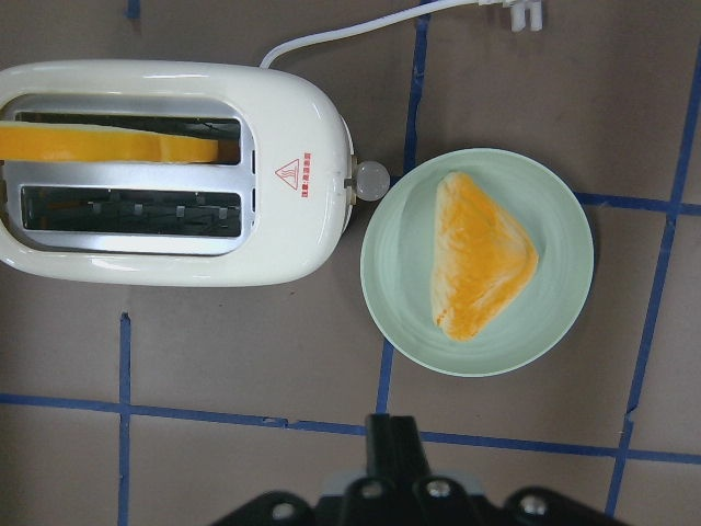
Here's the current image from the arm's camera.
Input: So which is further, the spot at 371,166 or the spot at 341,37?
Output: the spot at 341,37
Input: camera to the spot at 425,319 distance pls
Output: ~18 inches
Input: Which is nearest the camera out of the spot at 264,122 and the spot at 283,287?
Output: the spot at 264,122
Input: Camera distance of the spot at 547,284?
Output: ~18 inches
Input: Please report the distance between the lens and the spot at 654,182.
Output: ~17 inches
